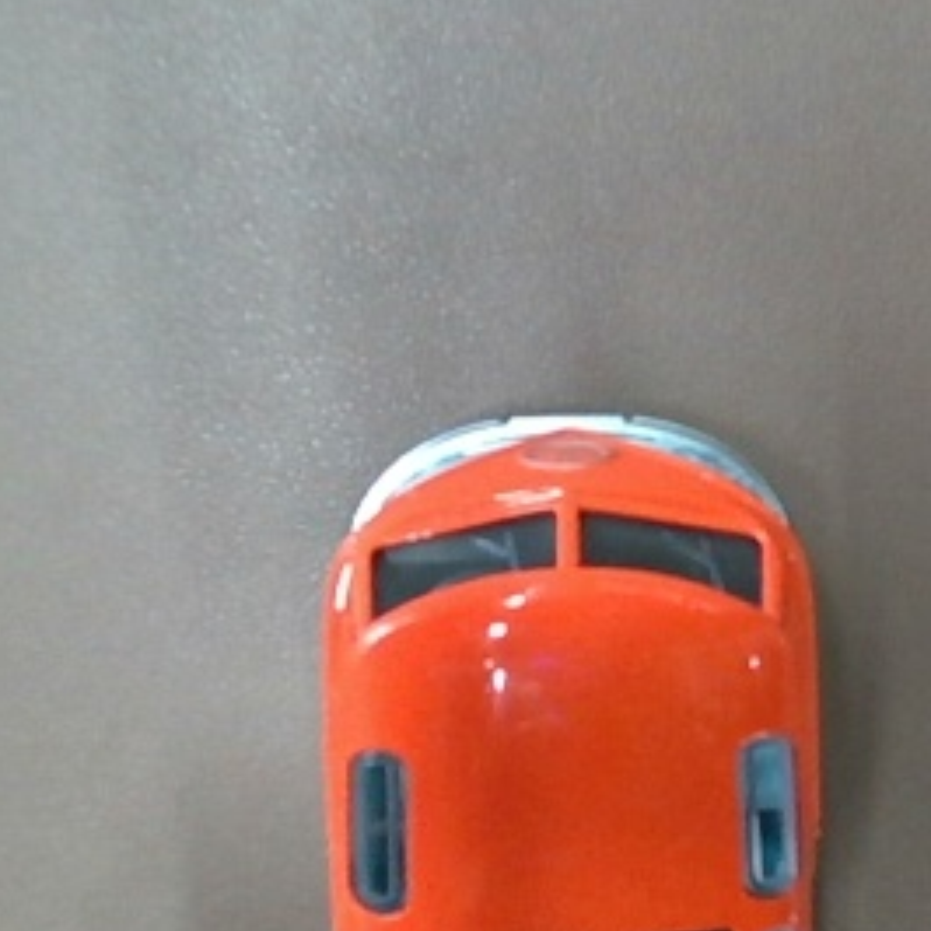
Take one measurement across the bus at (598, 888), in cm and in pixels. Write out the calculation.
Physical size ≈ 4.2 cm
Edge pixels: (334, 888), (810, 888)
Size in pixels = 810 - 334 = 476 px
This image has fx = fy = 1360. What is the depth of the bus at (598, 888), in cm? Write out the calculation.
Depth = focal length * physical size / size in pixels = 1360 * 4.2 / 476 = 12.0 cm
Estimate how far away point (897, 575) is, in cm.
16.8
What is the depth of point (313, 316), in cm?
16.2
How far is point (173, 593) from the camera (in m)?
0.165
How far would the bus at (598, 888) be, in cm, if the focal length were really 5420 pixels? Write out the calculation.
Depth = focal length * physical size / size in pixels = 5420 * 4.2 / 476 = 47.8 cm
